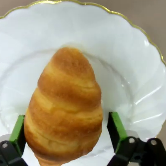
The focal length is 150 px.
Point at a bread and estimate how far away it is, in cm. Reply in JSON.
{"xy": [65, 106], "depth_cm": 10.3}
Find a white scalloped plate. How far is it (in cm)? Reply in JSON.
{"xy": [53, 32], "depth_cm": 10.8}
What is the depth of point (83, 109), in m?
0.10
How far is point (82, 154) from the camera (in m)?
0.12
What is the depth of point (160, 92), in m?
0.12
